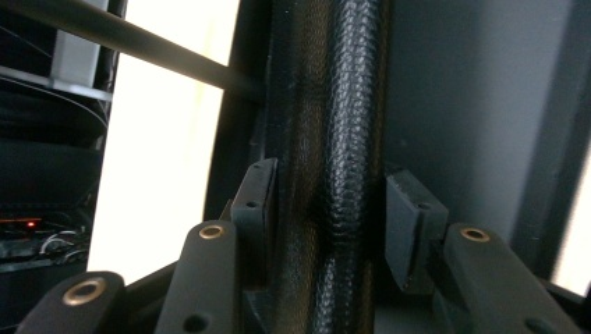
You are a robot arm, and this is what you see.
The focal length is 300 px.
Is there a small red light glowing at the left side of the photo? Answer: Yes, there is.
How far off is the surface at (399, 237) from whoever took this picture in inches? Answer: From the lens, the surface at (399, 237) is about 3.2 inches away.
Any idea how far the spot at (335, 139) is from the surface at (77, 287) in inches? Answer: Between the spot at (335, 139) and the surface at (77, 287), the distance is 2.7 inches.
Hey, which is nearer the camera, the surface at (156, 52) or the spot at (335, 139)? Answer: Checking the surface at (156, 52) against the spot at (335, 139), the one with less depth is the spot at (335, 139).
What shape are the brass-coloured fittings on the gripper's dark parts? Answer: They are round, like small rings.
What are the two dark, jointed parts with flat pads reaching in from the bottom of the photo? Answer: They are the fingers of a gripper.
